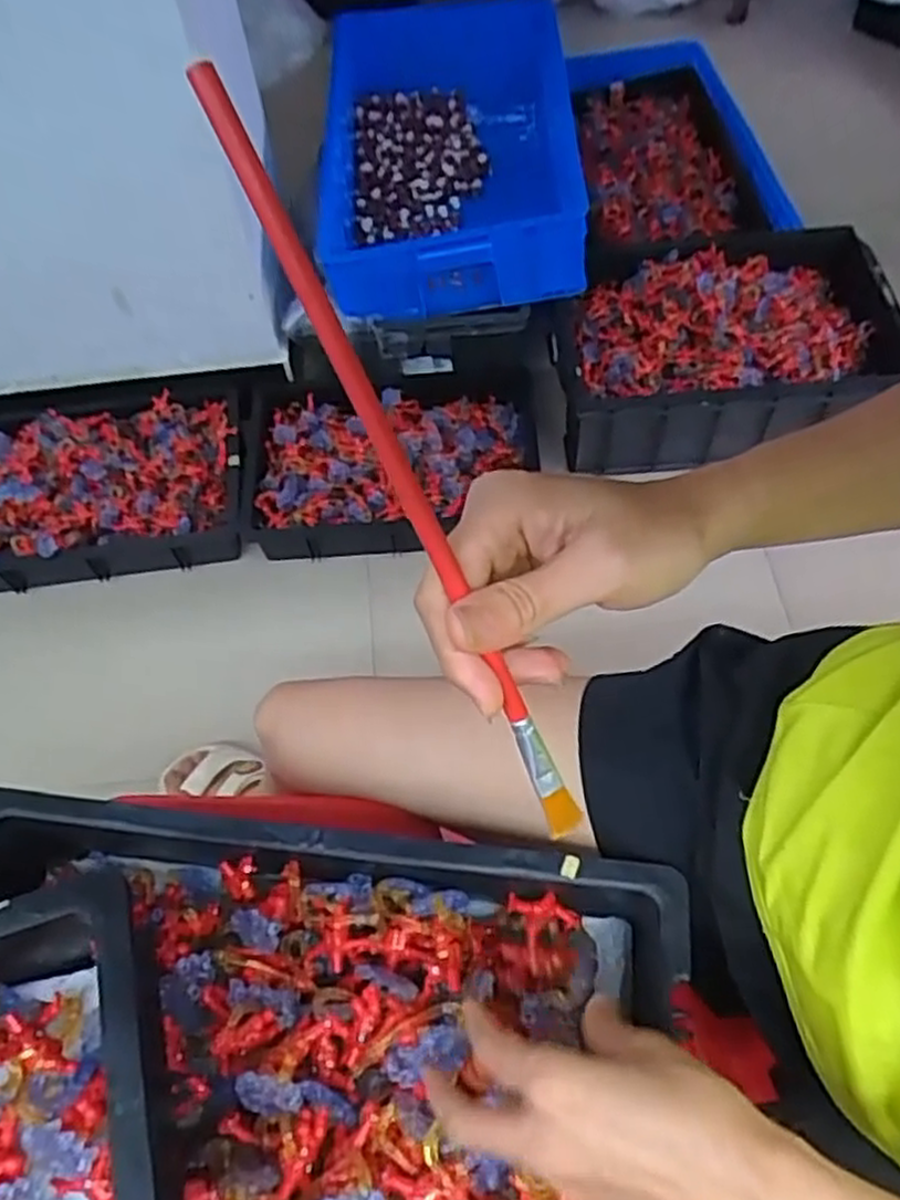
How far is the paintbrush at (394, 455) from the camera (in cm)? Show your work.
Opposite edges: (196, 59), (573, 831)
True size parallel to the image plane ≈ 27.0 cm
Size in the image = √((573 − 196)² + (831 − 59)²) = 859 px
Focal length ≈ 830 px
Depth = focal length × true size ÷ size in the image = 830 × 27.0 ÷ 859 = 26.1 cm
